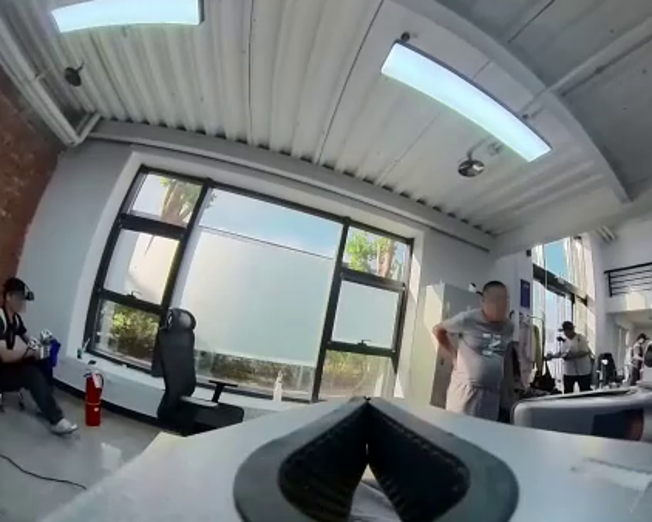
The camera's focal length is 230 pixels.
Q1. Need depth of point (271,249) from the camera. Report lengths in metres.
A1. 2.55 m, roughly.

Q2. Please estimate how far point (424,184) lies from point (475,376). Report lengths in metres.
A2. Around 1.91 m.

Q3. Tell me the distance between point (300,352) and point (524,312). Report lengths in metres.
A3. Around 3.23 m, point to point.

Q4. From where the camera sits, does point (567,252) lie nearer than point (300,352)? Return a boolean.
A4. False

